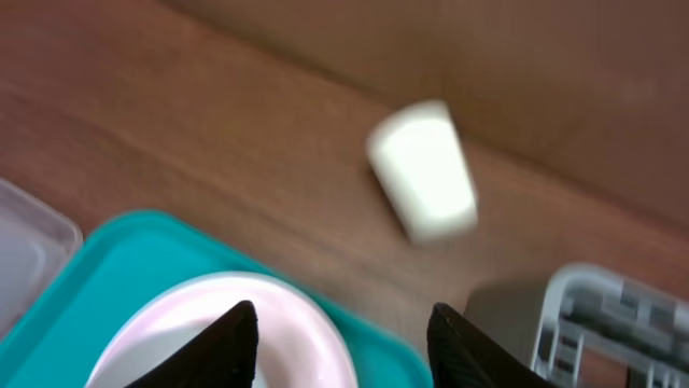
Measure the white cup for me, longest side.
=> 13.6 cm
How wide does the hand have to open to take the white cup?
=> 7.0 cm
